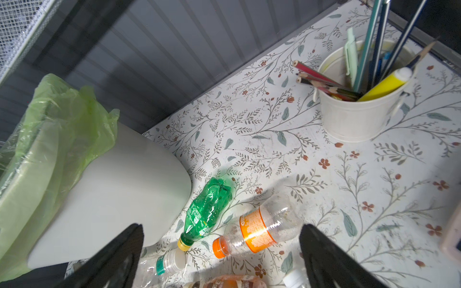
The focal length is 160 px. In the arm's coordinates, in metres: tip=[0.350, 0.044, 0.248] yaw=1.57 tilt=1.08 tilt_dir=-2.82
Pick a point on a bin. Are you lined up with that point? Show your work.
Bin: at (125, 186)
Going straight down, the gripper lands at: (290, 236)
Error right in the picture ≈ -0.213 m
Error up in the picture ≈ 0.068 m
Picture right, in the arm's axes = (cos(yaw), sin(yaw)) = (cos(1.57), sin(1.57)) = (0.001, 1.000)
Picture up, in the arm's axes = (-sin(yaw), cos(yaw)) = (-1.000, 0.001)
Move = error right · picture right + error up · picture up = -0.213 · (0.001, 1.000) + 0.068 · (-1.000, 0.001) = (-0.068, -0.213) m
Goal = tip + move = (0.350, 0.044) + (-0.068, -0.213) = (0.282, -0.169) m
Length of the move = √((-0.068)² + (-0.213)²) = 0.224 m
Lined up (within 0.02 m)? 0.224 ≥ 0.02, so no
